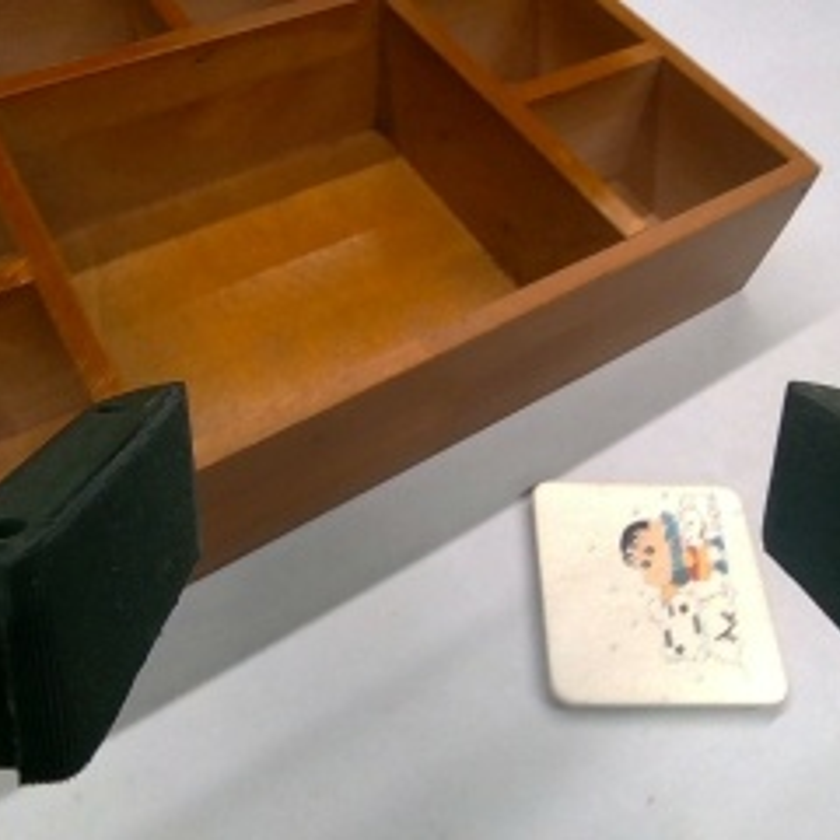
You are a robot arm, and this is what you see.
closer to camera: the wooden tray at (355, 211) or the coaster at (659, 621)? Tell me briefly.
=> The coaster, it seems.
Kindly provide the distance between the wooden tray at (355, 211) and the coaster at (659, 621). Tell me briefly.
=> Best guess: 15.8 centimeters.
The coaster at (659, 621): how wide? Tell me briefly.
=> Around 5.6 centimeters across.
